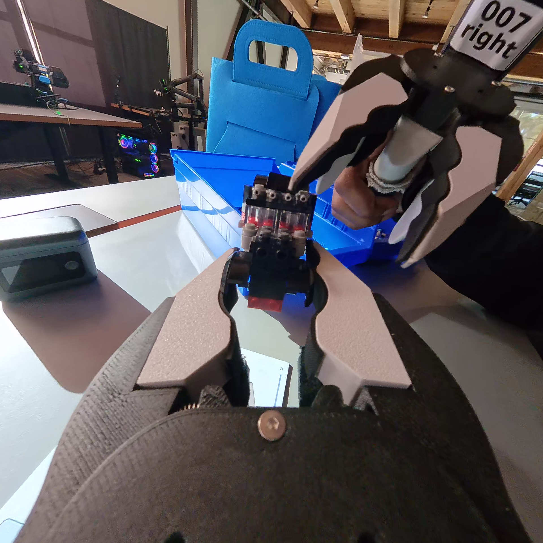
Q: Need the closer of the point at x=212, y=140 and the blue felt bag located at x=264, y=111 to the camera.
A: the blue felt bag located at x=264, y=111
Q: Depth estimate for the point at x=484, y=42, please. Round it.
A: approximately 5 in
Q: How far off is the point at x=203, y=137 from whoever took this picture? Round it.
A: approximately 163 in
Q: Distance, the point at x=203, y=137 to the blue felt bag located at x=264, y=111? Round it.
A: approximately 171 in
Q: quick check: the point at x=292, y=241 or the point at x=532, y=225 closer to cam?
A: the point at x=292, y=241
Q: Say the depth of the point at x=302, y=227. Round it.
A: approximately 4 in
